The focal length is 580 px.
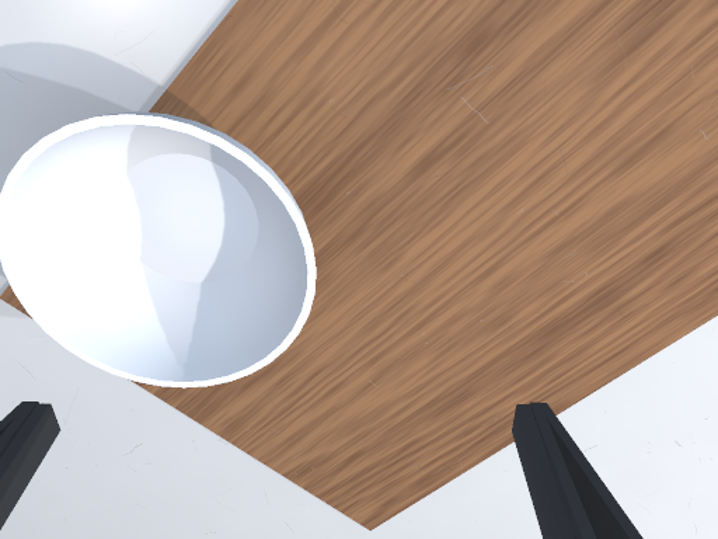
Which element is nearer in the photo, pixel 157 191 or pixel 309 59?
pixel 309 59

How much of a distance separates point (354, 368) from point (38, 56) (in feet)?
0.59

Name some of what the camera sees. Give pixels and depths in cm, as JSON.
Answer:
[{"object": "bowl", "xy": [157, 249], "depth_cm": 24.0}]

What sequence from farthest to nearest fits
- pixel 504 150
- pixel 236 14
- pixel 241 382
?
pixel 241 382, pixel 504 150, pixel 236 14

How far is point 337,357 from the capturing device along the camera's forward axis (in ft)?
0.90

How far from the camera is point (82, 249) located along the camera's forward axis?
0.745 feet

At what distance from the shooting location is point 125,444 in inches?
12.12

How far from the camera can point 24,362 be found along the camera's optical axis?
0.28 m

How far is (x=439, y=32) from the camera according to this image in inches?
7.86

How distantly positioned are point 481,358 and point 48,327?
0.18m

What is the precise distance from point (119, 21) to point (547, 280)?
19.3 centimetres

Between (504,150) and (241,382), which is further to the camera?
(241,382)

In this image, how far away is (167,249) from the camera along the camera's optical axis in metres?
0.24

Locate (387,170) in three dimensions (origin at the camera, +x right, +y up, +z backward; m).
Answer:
(0.011, 0.038, -0.226)

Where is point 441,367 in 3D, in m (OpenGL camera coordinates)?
(0.039, -0.046, -0.277)

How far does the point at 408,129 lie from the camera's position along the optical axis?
0.22 metres

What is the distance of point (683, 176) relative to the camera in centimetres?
22.6
